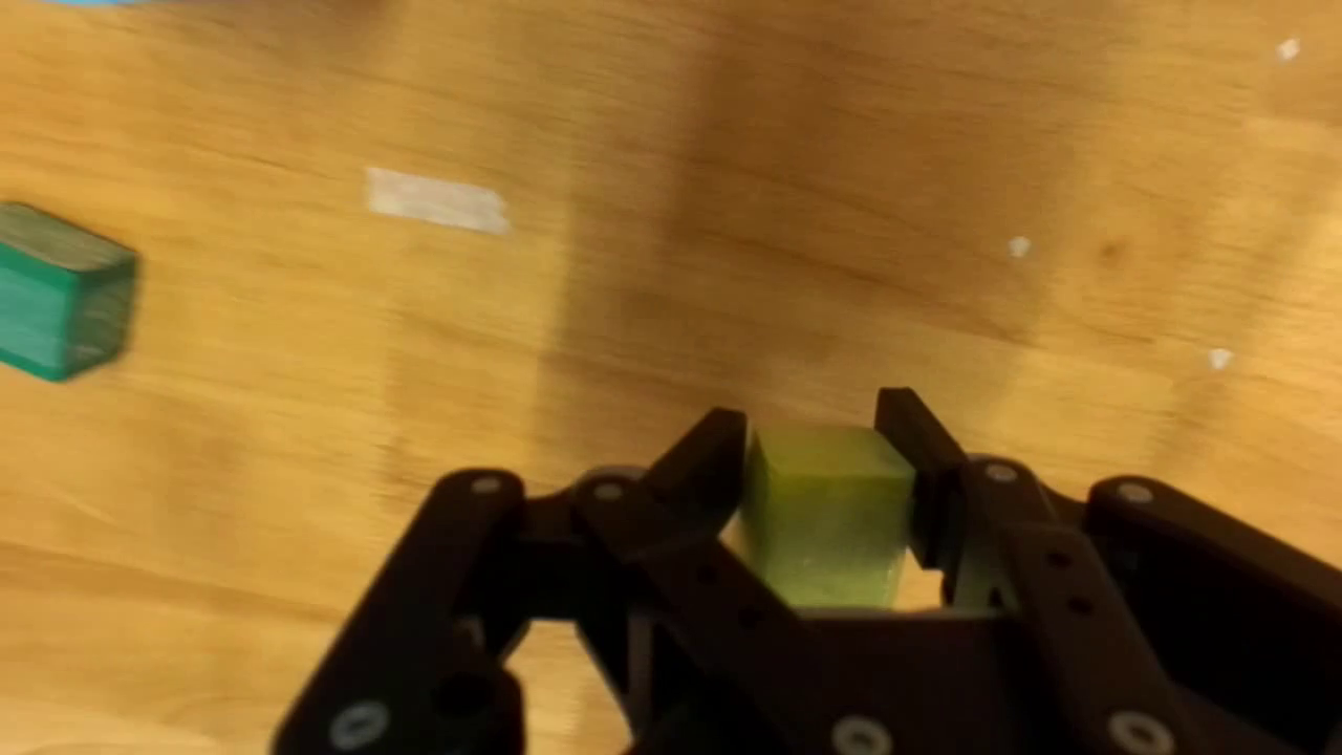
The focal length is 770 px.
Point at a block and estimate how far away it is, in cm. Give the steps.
Position in the image: (67, 271)
Edge pixels: (68, 223), (68, 378)
Span in pixels = 378 - 223 = 155 px
Real span ≈ 4.8 cm
Distance = focal length * real span / span in pixels = 770 * 4.8 / 155 = 23.8 cm
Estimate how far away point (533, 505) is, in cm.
11.5
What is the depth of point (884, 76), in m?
0.217
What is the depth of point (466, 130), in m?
0.228
